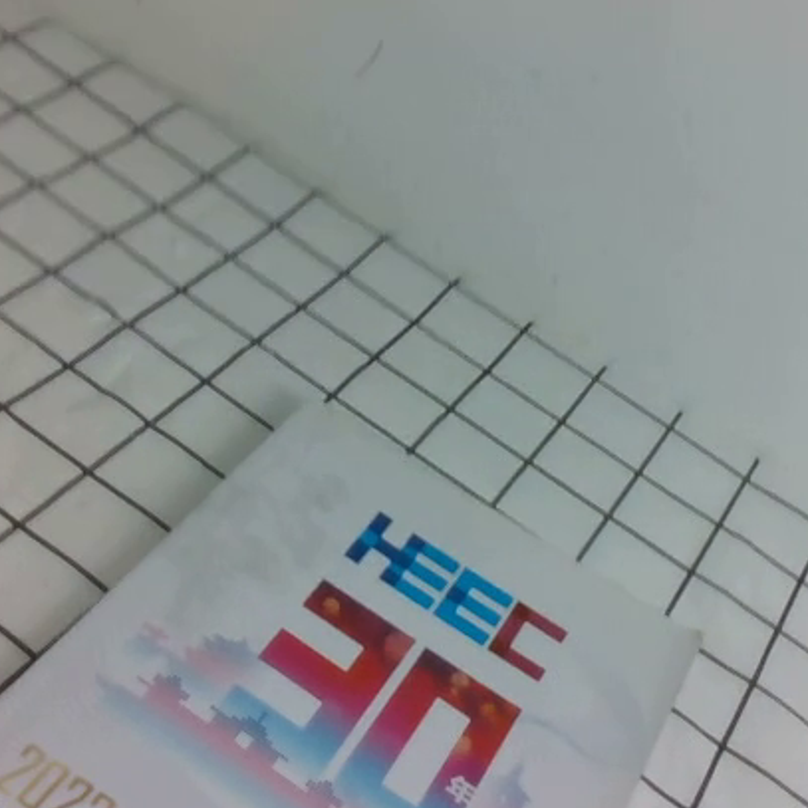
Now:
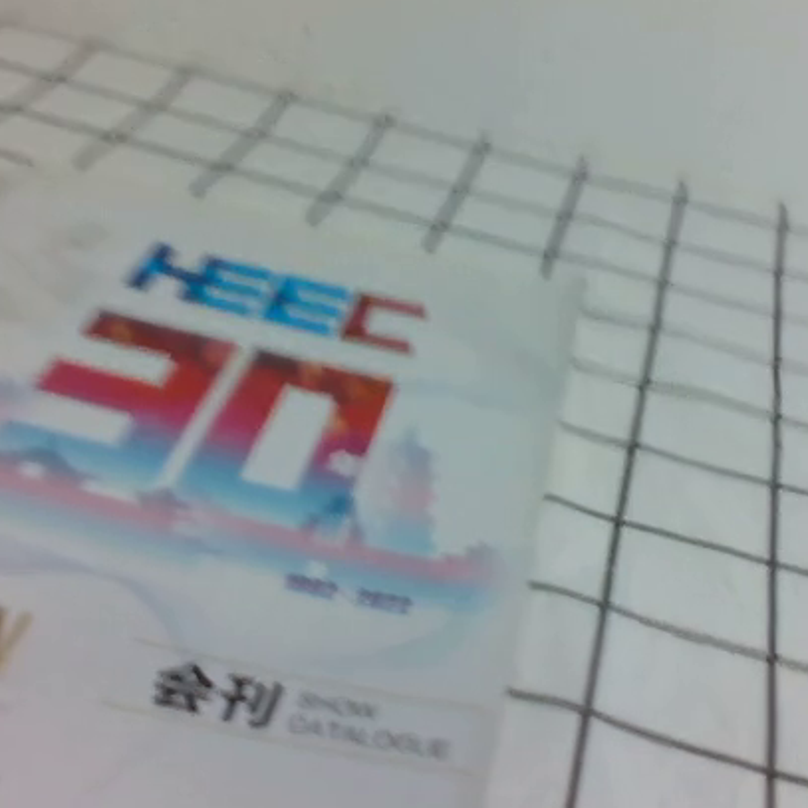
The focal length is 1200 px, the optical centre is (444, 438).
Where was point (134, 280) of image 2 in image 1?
[354, 552]
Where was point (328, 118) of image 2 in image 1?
[554, 376]
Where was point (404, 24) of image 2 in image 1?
[641, 325]
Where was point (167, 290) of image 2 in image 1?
[376, 568]
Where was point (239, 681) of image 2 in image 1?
out of view
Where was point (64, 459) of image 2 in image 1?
[267, 735]
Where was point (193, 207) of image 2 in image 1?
[417, 476]
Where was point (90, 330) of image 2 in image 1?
[311, 601]
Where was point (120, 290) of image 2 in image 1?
[341, 561]
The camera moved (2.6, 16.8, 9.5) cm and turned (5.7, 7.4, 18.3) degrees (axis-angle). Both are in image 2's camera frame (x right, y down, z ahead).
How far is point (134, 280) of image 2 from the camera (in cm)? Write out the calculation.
In image 1: (354, 552)
Lens distortion: small
With the camera's turn undone = (354, 552) rotated by (-5.7, -7.4, -18.3) degrees = (257, 723)
Disparity in y = 723 - 280 = 443 px
Pixels from centre = 723 - 438 = 285 px
Depth = (focal length * move down - pixels from centre * move ahead) / disparity = (1200 * 16.8 - 285 * 9.5) / 443 = (20160 - 2707.5) / 443 = 17452.5 / 443 = 39.4 cm
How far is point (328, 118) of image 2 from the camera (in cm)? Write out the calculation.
In image 1: (554, 376)
Lens distortion: small
With the camera's turn undone = (554, 376) rotated by (-5.7, -7.4, -18.3) degrees = (395, 487)
Disparity in y = 487 - 118 = 369 px
Pixels from centre = 487 - 438 = 49 px
Depth = (focal length * move down - pixels from centre * move ahead) / disparity = (1200 * 16.8 - 49 * 9.5) / 369 = (20160 - 465.5) / 369 = 19694.5 / 369 = 53.4 cm
